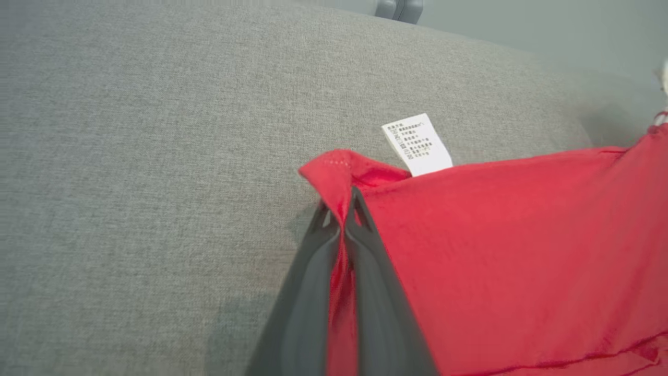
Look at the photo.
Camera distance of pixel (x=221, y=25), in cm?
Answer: 20.7cm
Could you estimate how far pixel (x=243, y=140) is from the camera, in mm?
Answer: 161mm
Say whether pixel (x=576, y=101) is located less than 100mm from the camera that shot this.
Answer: no
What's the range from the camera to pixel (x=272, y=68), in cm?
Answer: 19.3cm
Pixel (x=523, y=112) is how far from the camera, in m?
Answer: 0.231m
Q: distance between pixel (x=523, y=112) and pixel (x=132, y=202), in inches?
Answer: 12.1in
